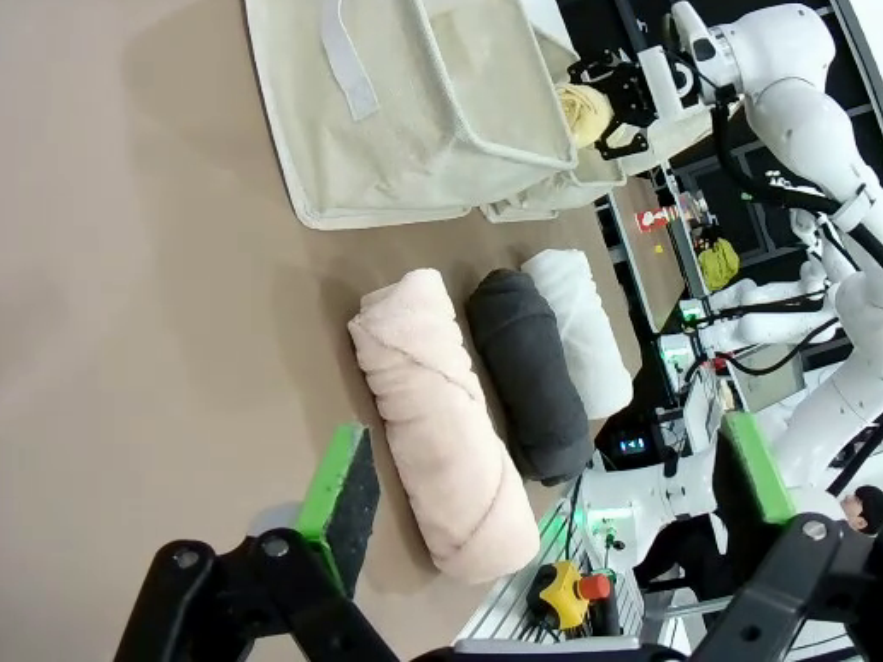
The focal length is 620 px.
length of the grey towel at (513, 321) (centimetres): 20.7
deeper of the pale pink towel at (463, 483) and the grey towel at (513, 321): grey towel
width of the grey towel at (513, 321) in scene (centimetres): 6.7
